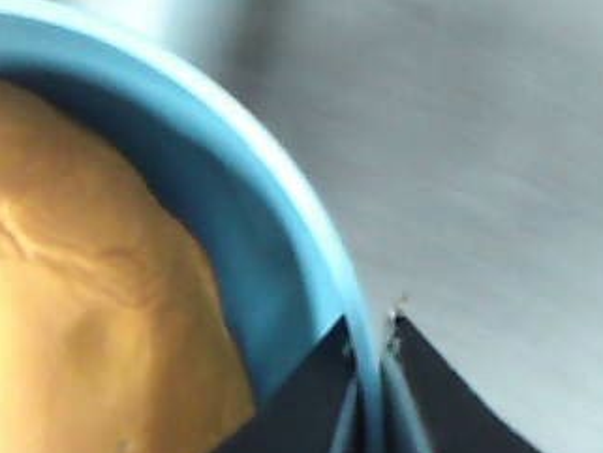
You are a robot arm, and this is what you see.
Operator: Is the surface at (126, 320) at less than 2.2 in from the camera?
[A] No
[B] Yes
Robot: [A]
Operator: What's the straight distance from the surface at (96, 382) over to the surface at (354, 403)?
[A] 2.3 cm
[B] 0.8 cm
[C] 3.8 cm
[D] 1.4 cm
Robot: [C]
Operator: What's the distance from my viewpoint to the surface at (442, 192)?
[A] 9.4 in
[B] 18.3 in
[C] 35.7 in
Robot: [A]
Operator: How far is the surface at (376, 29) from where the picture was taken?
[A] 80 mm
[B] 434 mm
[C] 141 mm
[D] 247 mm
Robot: [D]
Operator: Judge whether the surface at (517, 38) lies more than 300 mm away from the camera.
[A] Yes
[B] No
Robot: [B]
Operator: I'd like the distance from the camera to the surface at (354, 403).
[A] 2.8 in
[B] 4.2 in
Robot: [B]
